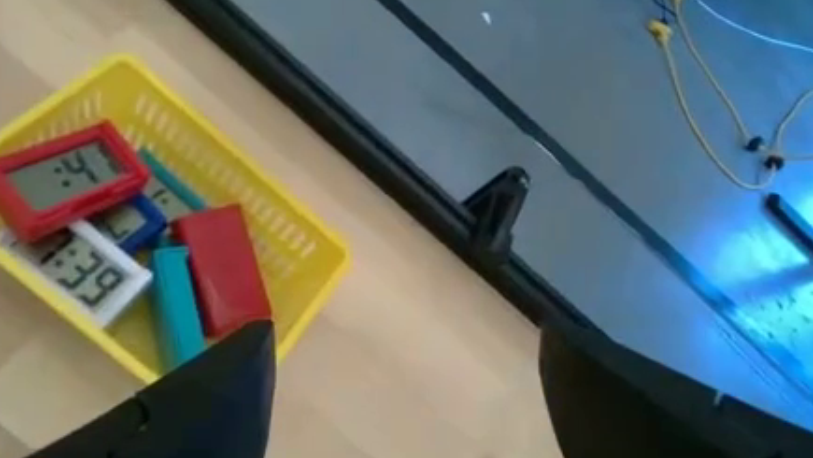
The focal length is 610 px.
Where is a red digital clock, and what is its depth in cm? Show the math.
Pixel: (55, 182)
Opposite edges: (47, 143), (81, 218)
Apparent size = sqrt((81 - 47)**2 + (218 - 143)**2) = 82 px
True size ~ 3.6 cm
Depth = focal length * true size / apparent size = 610 * 3.6 / 82 = 26.8 cm
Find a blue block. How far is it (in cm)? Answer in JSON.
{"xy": [176, 311], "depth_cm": 27.8}
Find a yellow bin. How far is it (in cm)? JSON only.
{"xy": [122, 96], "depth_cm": 30.1}
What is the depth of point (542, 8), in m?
2.170
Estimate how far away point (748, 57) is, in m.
2.774
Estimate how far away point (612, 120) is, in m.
2.098
